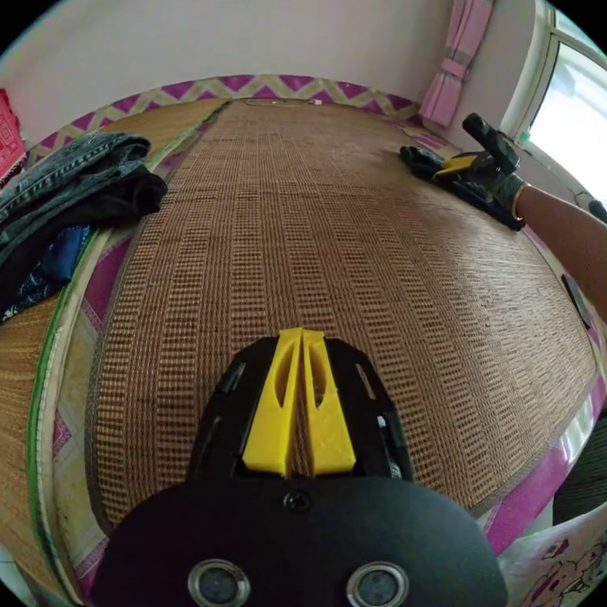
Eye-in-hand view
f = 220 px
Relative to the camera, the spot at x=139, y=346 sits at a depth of 125 mm.
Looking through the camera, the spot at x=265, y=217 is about 211 mm away.
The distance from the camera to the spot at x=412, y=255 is 212 mm.
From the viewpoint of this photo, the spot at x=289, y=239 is 197 mm away.
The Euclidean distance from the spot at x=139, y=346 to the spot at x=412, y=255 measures 246 mm.
